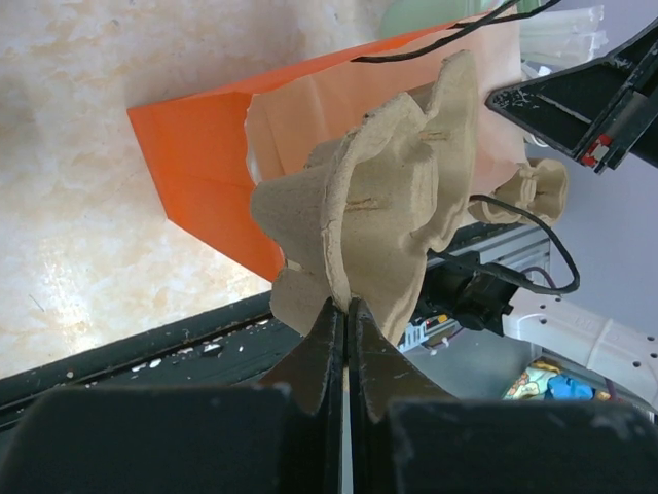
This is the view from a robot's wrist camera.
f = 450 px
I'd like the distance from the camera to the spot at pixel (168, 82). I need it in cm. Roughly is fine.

about 44 cm

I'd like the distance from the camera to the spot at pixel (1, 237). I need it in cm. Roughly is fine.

about 39 cm

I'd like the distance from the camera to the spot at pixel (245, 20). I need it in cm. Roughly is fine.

about 47 cm

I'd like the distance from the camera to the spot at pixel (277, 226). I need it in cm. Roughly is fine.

about 16 cm

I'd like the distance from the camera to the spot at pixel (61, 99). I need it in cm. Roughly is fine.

about 39 cm

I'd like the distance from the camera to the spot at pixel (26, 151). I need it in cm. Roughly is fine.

about 39 cm

